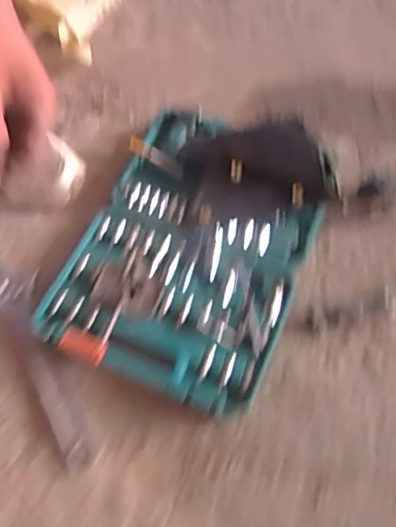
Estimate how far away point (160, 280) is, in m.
0.633
